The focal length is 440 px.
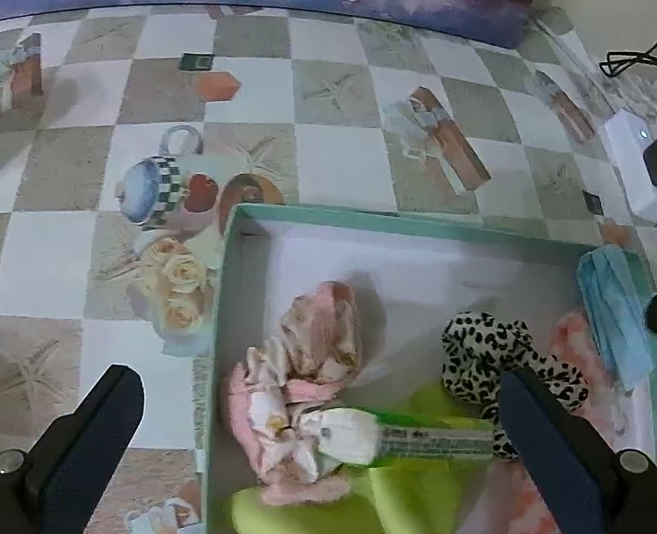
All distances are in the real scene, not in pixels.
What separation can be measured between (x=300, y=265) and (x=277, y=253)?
14 millimetres

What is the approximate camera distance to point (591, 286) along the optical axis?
236 millimetres

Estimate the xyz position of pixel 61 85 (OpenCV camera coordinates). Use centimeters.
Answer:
(-20.1, -13.5, 25.9)

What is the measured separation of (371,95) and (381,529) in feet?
0.93

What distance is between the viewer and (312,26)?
0.33m

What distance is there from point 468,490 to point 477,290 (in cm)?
12.0

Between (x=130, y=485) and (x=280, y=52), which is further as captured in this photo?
(x=280, y=52)

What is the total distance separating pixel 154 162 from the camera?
0.25 metres

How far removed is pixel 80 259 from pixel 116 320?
4.4 centimetres

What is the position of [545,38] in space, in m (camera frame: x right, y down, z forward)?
(0.264, -0.272, 0.422)

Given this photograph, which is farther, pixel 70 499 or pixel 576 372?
pixel 576 372

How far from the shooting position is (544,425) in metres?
0.09

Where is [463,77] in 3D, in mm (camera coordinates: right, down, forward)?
(120, -165, 343)

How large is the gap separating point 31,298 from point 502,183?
1.063ft

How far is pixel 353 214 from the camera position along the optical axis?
23.2 cm

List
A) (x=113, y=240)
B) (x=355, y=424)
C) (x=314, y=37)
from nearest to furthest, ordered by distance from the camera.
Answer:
(x=355, y=424), (x=113, y=240), (x=314, y=37)

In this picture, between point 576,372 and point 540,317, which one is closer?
point 576,372

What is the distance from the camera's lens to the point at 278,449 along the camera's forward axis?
0.18m

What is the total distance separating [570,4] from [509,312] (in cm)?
45.6

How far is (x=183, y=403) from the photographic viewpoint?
0.20m

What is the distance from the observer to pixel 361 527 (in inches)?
6.69

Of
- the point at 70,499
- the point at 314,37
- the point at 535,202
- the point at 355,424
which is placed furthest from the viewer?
the point at 314,37

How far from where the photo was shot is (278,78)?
0.30 m
